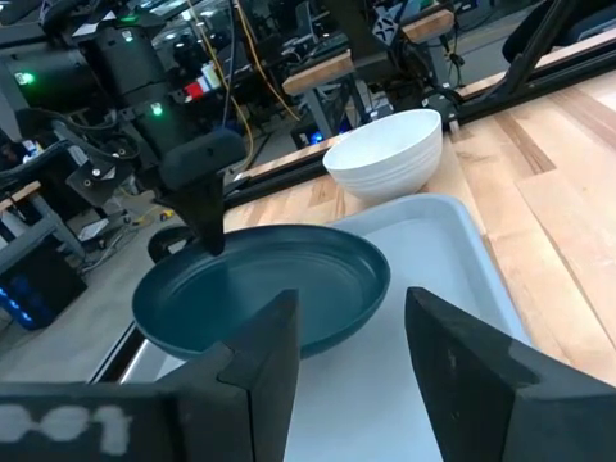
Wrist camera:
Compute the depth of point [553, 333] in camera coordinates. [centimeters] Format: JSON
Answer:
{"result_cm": 27.0}
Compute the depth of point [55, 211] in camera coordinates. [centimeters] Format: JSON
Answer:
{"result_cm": 378.3}
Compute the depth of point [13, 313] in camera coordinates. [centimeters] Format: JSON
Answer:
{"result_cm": 288.8}
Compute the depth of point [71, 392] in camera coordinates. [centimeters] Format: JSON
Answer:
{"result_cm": 3.6}
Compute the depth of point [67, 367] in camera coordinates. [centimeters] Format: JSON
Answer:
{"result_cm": 228.5}
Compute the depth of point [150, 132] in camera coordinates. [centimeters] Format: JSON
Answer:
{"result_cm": 33.9}
